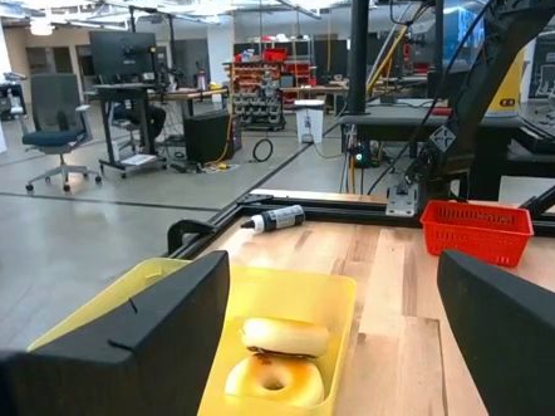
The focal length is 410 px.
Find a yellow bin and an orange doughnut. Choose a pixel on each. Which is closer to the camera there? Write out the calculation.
Yellow bin: pixel (309, 297), depth ≈ 45.2 cm
Orange doughnut: pixel (280, 378), depth ≈ 34.4 cm
Compare the depths: 34.4 < 45.2
Answer: orange doughnut
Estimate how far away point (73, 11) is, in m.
5.34
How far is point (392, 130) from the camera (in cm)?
106.9
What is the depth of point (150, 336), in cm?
6.2
